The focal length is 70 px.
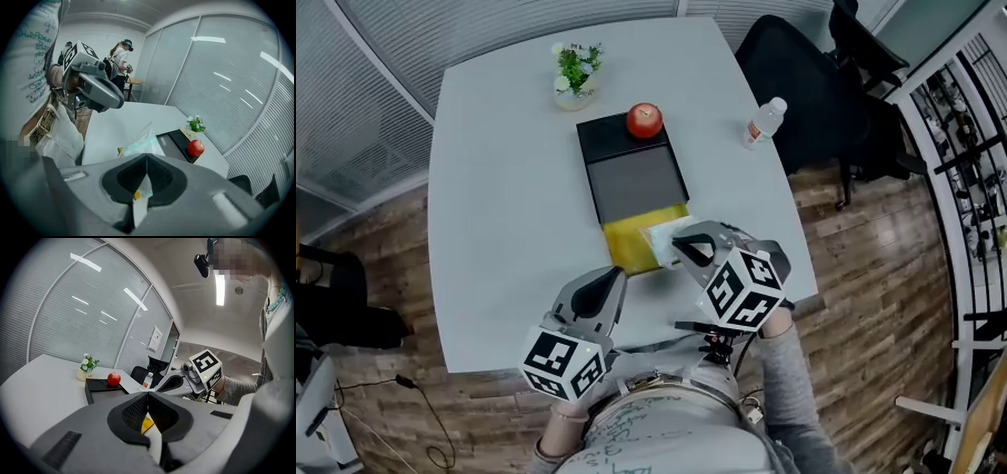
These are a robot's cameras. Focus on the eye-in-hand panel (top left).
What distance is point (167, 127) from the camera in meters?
0.540

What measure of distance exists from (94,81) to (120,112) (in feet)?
1.438

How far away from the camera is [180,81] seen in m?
0.913

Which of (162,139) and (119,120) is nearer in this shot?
(162,139)

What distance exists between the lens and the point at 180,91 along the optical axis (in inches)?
37.13

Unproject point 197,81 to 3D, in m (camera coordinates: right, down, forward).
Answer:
(0.630, -0.468, 0.695)

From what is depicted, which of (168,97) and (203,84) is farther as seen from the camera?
(168,97)

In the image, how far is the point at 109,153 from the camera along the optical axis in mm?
262

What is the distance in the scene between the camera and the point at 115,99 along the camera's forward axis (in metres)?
0.104

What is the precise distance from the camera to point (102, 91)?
0.093 metres

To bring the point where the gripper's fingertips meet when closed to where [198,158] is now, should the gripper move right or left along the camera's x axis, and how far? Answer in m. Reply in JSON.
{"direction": "right", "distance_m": 0.352}

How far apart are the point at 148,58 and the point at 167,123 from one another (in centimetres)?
203.1

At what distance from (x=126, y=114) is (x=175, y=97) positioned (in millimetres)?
851

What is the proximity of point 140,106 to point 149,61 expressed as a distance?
174.7cm

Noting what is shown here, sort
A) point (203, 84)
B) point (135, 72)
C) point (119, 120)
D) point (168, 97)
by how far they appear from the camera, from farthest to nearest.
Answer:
point (135, 72)
point (168, 97)
point (203, 84)
point (119, 120)

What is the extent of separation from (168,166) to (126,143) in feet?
0.998

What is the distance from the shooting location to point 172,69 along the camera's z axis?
101.1 cm

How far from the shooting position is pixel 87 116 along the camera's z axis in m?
1.241

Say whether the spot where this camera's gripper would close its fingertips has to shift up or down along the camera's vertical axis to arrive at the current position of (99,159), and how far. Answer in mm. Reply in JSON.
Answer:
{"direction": "down", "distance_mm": 113}

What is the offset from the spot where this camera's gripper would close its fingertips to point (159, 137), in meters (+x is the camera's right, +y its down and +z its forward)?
(0.069, 0.043, 0.233)

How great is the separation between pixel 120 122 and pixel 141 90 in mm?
1899

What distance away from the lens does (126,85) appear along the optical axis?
8.933 feet

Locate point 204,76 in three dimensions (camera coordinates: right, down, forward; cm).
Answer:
(67.4, -49.9, 61.2)

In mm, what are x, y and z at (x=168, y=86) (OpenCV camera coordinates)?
(376, -568, 1127)

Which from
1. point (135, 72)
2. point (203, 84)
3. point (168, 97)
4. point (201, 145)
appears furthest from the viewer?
point (135, 72)

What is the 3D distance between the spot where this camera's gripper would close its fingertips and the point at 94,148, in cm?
28.2
